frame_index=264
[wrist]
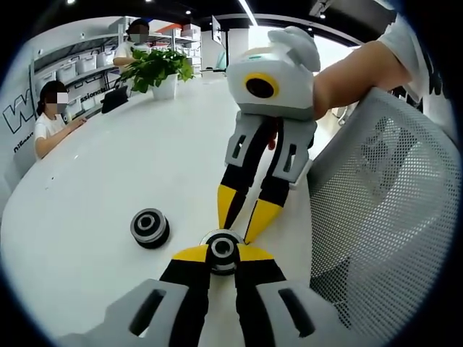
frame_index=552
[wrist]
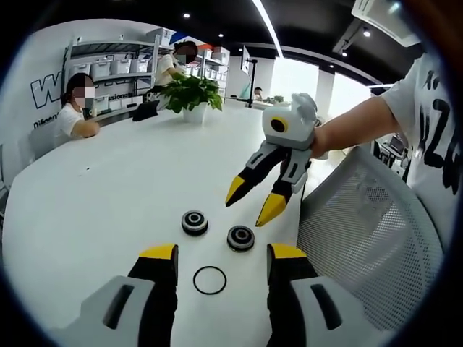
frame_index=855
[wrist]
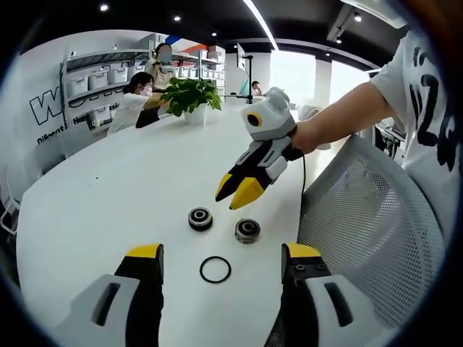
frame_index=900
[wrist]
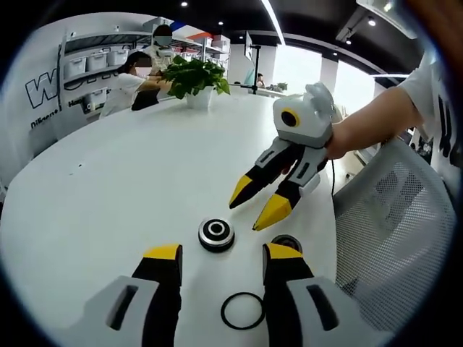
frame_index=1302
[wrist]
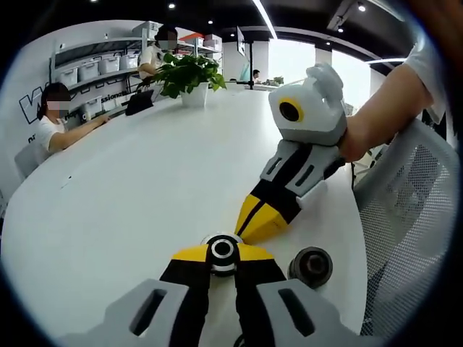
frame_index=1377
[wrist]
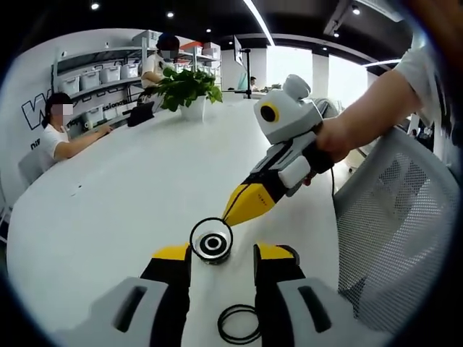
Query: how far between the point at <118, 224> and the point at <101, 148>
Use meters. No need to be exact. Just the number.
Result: 0.57
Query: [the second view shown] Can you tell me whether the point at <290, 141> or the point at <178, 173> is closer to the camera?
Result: point at <290, 141>
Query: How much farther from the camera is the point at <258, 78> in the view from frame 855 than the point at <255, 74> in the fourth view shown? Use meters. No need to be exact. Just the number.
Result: 2.73
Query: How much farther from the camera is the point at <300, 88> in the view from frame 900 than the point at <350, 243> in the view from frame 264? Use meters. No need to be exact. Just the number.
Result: 3.82
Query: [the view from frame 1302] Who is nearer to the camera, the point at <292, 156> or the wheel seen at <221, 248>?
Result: wheel seen at <221, 248>
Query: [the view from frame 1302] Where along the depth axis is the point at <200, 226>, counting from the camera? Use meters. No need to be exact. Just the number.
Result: 0.16
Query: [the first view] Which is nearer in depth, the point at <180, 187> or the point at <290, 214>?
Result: point at <290, 214>
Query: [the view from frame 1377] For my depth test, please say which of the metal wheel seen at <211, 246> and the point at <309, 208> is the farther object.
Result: point at <309, 208>
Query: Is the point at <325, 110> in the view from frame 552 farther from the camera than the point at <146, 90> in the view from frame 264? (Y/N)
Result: Y
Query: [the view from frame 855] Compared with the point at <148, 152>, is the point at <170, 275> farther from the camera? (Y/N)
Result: N
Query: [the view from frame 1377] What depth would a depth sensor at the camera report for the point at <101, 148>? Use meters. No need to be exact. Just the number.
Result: 0.53
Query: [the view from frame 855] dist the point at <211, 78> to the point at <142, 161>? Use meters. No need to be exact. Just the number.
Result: 3.76
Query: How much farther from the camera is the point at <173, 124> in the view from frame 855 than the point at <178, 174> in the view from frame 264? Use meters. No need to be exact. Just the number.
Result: 0.67
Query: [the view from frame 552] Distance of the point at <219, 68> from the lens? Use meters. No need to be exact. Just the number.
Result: 3.62
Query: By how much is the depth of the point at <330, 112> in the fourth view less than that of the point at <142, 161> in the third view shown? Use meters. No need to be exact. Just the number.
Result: 0.33
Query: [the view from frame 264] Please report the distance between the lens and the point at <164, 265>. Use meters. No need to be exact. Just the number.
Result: 0.12
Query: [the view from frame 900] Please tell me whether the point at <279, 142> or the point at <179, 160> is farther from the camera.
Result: point at <179, 160>
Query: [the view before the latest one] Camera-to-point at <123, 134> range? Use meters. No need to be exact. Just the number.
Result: 0.44
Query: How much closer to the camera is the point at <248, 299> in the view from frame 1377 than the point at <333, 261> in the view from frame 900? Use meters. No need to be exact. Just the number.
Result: 0.03
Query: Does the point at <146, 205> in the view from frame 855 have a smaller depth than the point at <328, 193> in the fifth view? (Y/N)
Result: N
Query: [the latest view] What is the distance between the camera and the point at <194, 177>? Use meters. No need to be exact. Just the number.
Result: 0.31
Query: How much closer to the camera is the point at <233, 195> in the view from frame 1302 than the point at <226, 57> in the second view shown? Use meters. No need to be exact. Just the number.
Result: 3.26
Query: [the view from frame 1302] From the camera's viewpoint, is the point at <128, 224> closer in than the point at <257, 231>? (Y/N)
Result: N
